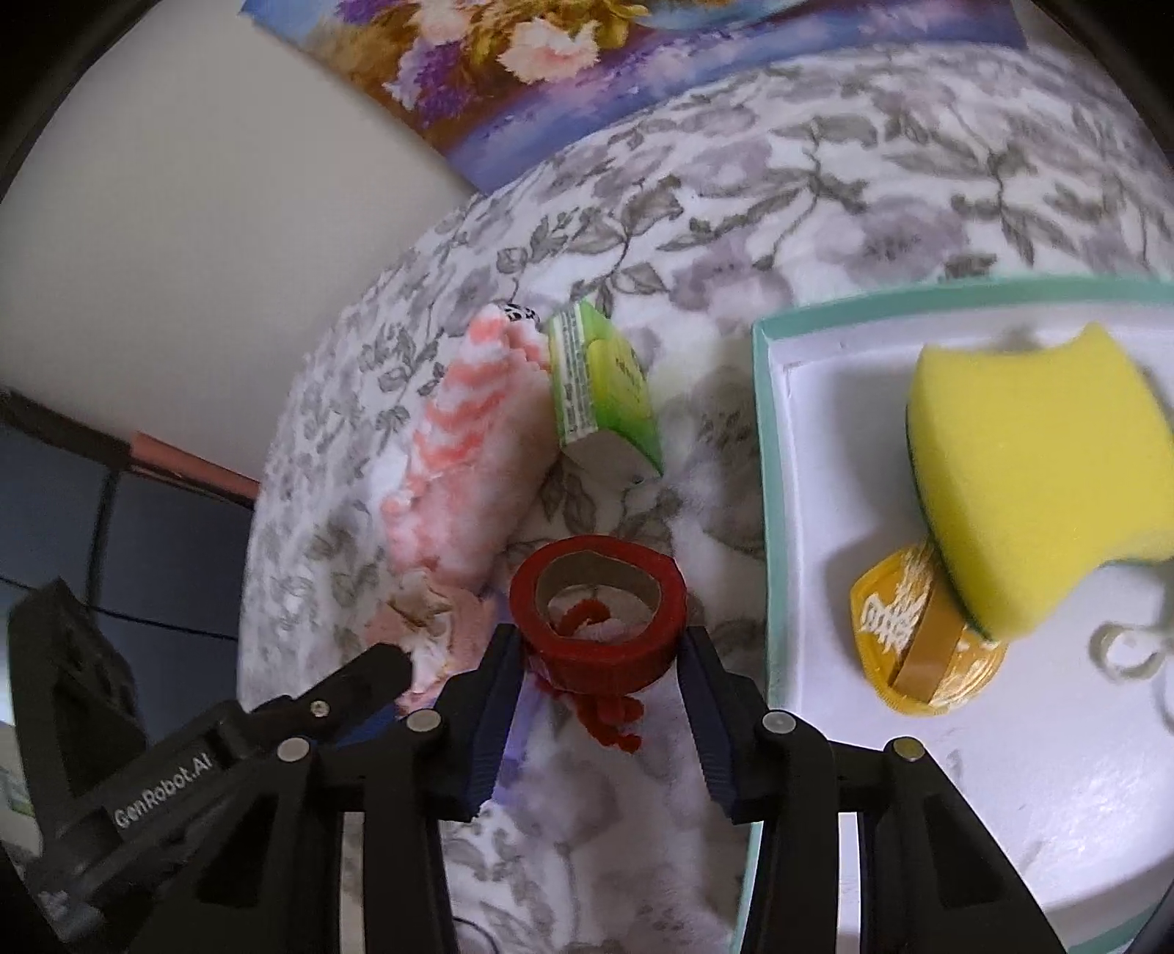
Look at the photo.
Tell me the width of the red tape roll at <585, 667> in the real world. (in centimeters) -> Around 4.7 centimeters, I'd say.
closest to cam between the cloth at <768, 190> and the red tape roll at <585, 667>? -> The red tape roll is nearer the lens.
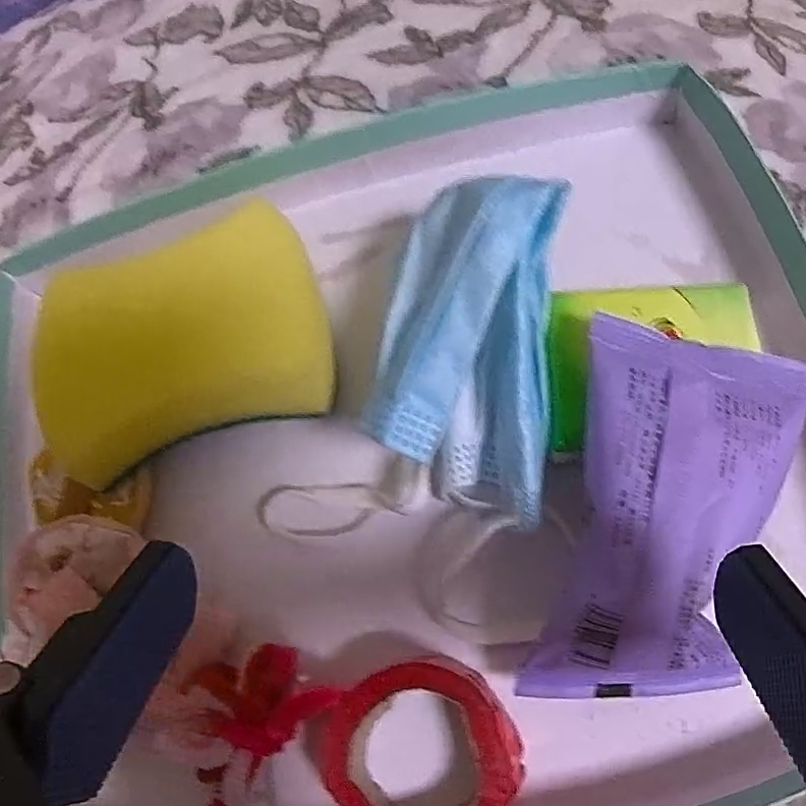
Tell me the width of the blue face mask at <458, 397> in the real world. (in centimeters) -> Around 4.2 centimeters, I'd say.
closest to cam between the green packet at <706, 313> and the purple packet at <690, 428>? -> The purple packet is nearer the lens.
